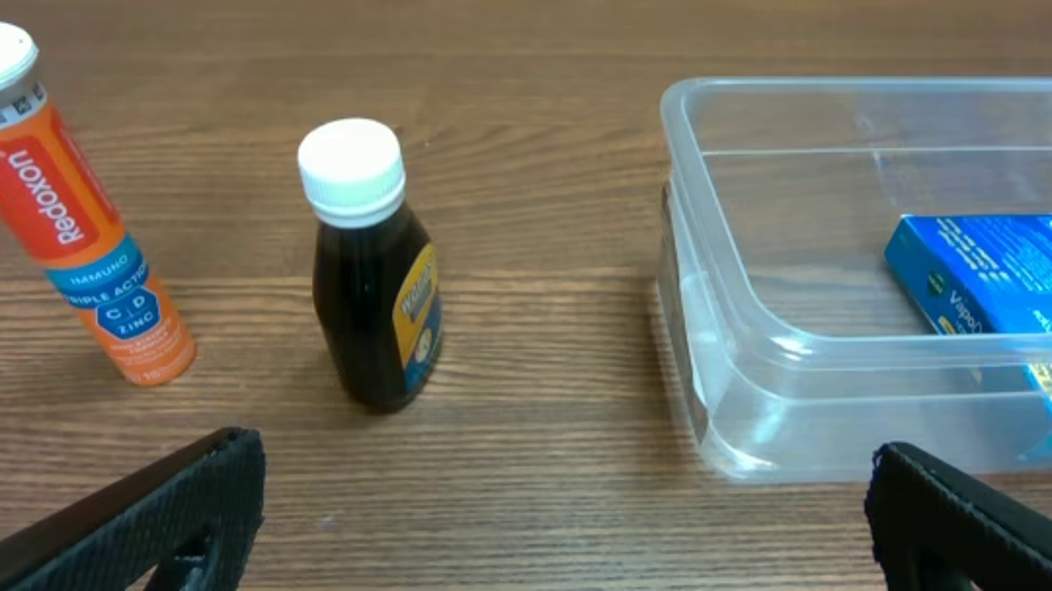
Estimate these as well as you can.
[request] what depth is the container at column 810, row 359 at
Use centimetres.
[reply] 16.5 cm
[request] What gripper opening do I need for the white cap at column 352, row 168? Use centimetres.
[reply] 2.8 cm
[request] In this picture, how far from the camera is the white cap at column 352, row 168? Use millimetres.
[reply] 180 mm
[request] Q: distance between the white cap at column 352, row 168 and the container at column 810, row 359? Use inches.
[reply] 5.3 in
